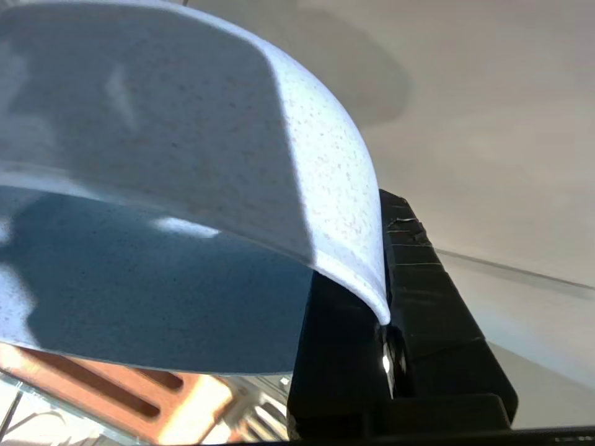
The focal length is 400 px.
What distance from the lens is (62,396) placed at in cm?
19.1

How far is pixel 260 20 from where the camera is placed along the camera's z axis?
250mm

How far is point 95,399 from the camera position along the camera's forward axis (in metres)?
0.191

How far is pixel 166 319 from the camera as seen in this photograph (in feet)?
0.597

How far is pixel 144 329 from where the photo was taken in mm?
181

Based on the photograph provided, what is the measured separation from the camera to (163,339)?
0.592 feet
